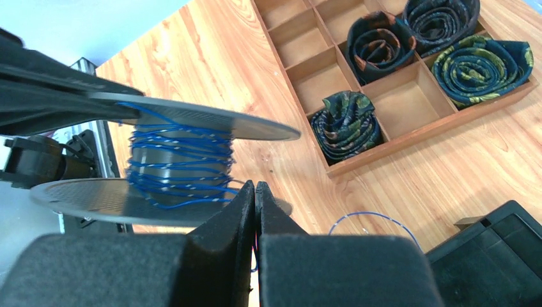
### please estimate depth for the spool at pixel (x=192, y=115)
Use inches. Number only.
6.8

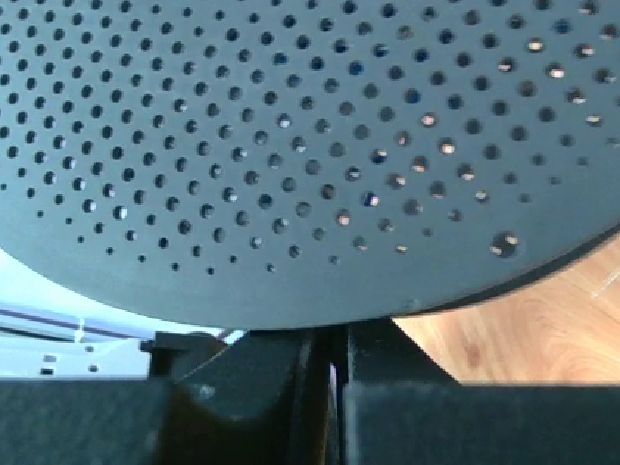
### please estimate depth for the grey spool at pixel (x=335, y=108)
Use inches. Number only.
3.7

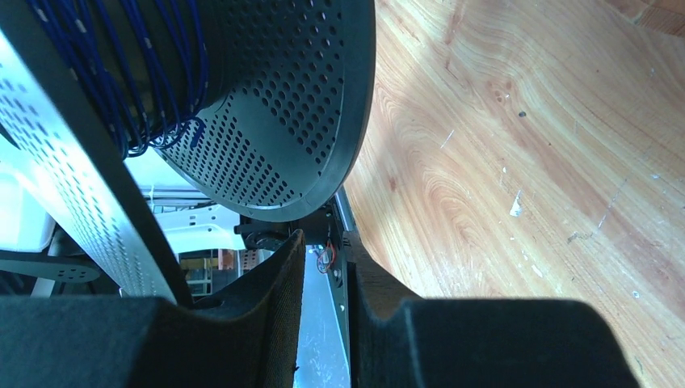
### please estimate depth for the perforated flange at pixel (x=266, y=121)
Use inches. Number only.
5.2

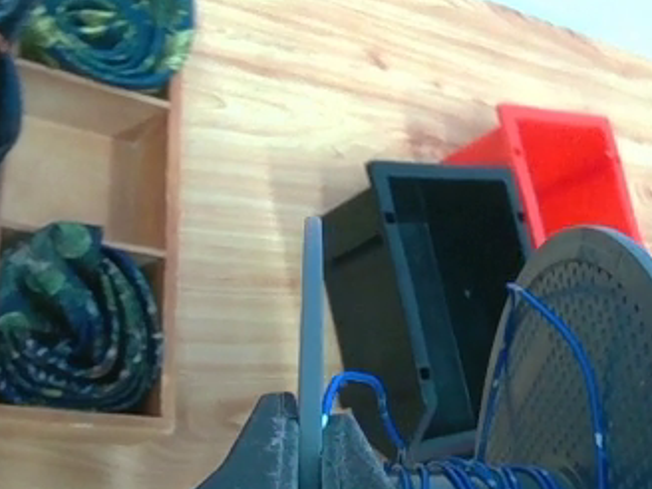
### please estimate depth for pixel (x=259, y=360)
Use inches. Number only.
19.6

